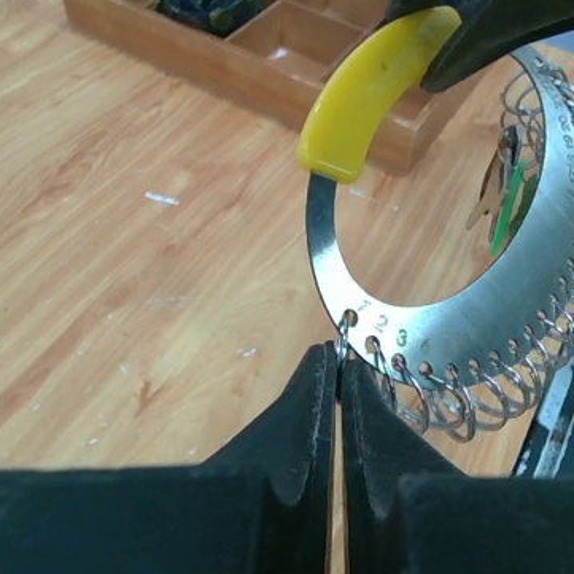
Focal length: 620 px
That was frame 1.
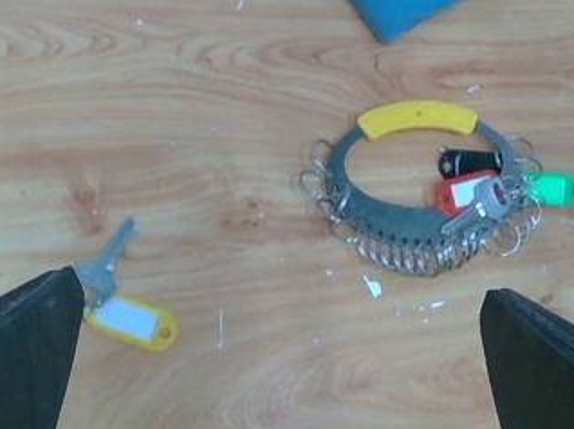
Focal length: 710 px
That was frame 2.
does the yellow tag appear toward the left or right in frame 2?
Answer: Left.
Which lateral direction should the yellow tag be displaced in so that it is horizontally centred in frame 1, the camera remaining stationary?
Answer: Left.
